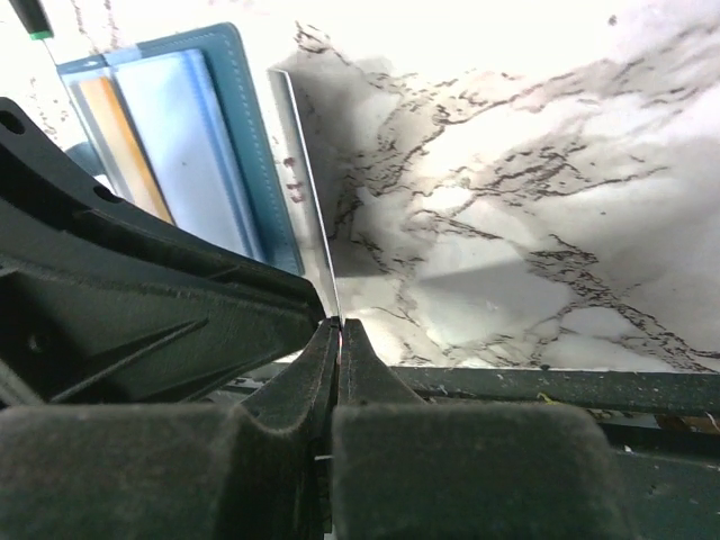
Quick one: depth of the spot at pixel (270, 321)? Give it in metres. Estimated at 0.136 m.
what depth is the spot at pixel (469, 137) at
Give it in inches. Looks like 4.6 in.
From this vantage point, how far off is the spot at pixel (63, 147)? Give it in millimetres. 311 mm, roughly.
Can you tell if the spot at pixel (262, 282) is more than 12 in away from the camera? no
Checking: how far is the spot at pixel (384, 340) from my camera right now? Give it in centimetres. Estimated at 18.7 cm.
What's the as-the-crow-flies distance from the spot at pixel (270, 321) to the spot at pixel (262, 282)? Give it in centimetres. Approximately 2.3 cm.
